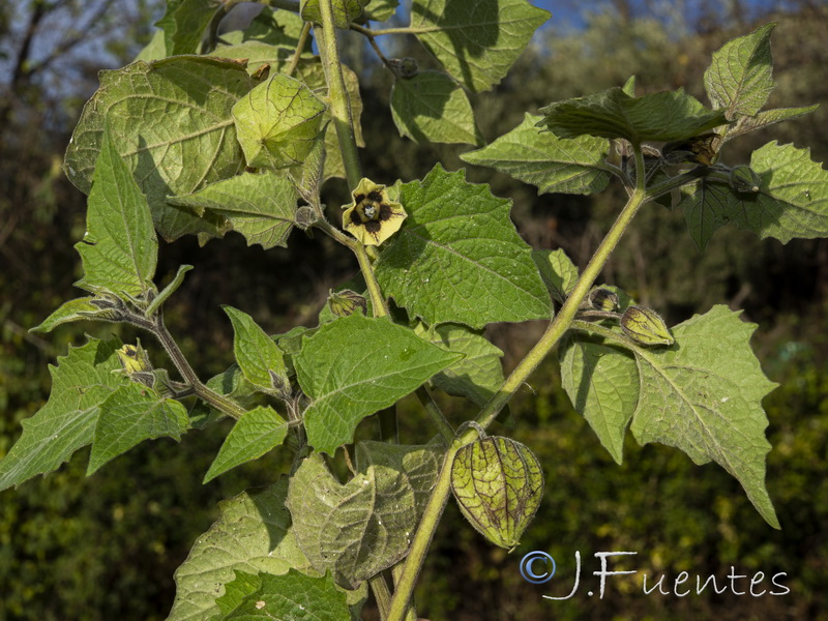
<question>I want to know how far the green leaf at pixel x=708, y=398 is from the camera. In centimeters, please.</question>
<answer>37</answer>
<question>Estimate the distance between the camera and the papery calyx husk at pixel x=498, y=488. In centimeters, please.</question>
<answer>34</answer>
<question>Measure the straight-line distance from the yellow flower at pixel x=373, y=214 to the green leaf at pixel x=708, y=398. In centimeters, please.</question>
<answer>12</answer>
<question>Under 20cm from the camera, the surface at x=746, y=425? Answer yes or no.</question>
<answer>No.</answer>
<question>How far does the yellow flower at pixel x=373, y=214 lie from the point of view of this shot? In centimeters, please.</question>
<answer>36</answer>
<question>how far apart the papery calyx husk at pixel x=498, y=488 and the surface at x=746, y=425
In centimeters, please.</question>
<answer>8</answer>
<question>Is the camera more than 19cm away from the surface at x=120, y=411? Answer yes or no.</question>
<answer>Yes.</answer>
